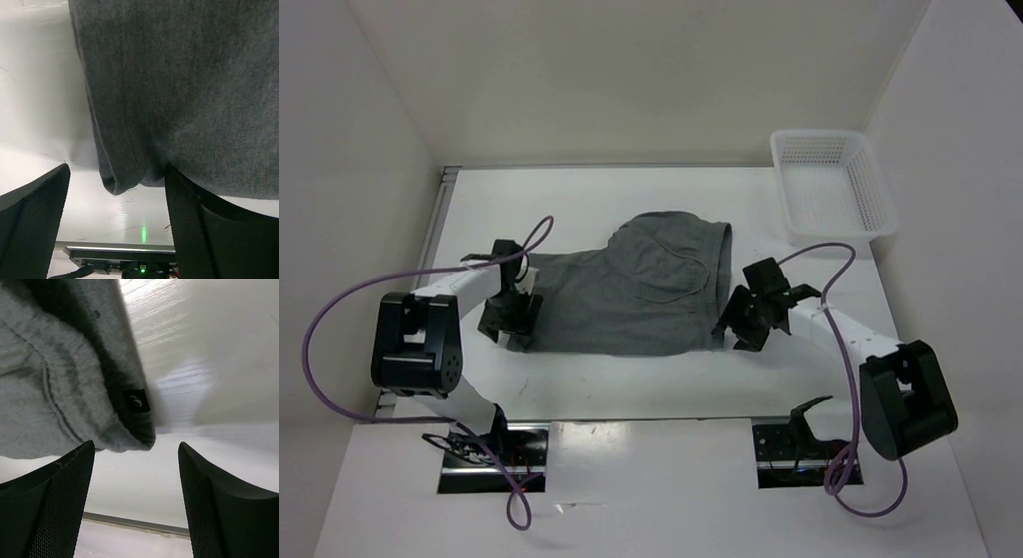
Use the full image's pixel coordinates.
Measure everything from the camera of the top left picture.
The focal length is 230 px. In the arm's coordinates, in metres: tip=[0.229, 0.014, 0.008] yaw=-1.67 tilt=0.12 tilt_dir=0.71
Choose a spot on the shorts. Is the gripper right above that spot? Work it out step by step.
Shorts: at (120, 181)
Spot straight below the gripper: (115, 166)
Error right in the image ≈ 0.005 m
Error up in the image ≈ 0.004 m
Image right, in the arm's axes = (cos(yaw), sin(yaw)) = (cos(-1.67), sin(-1.67)) = (-0.099, -0.995)
Image up, in the arm's axes = (-sin(yaw), cos(yaw)) = (0.995, -0.099)
Move = error right * image right + error up * image up = 0.005 * (-0.099, -0.995) + 0.004 * (0.995, -0.099) = (0.003, -0.005) m
Goal = tip + move = (0.229, 0.014) + (0.003, -0.005) = (0.232, 0.009) m
Length of the move = sqrt(0.003^2 + (-0.005)^2) = 0.006 m
Lined up (within 0.02 m)? 0.006 < 0.02, so yes
